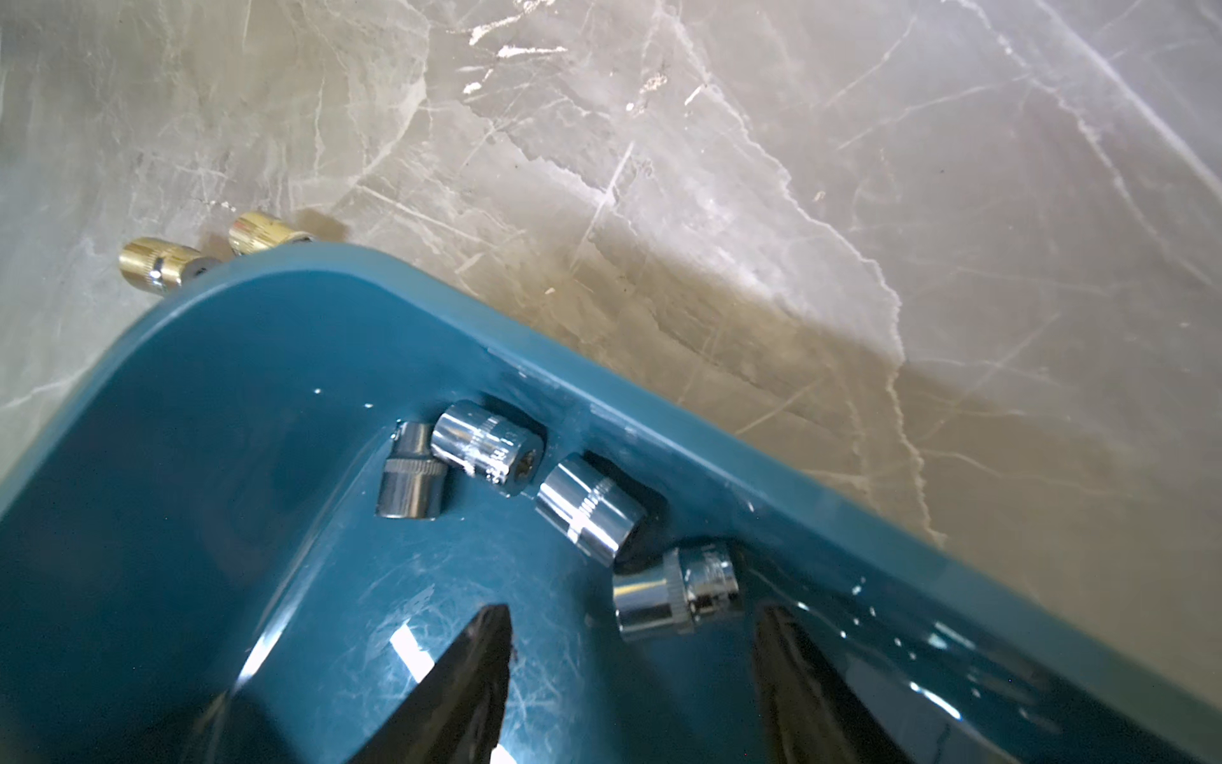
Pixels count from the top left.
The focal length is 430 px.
Prompt: How long is the chrome socket at pixel <681, 595> from one end to the other? Measure in meters. Round it.
Response: 0.03 m.

Prompt: Distance of the chrome socket at pixel <681, 595> from the lens?
A: 0.10 m B: 0.17 m C: 0.06 m
Response: A

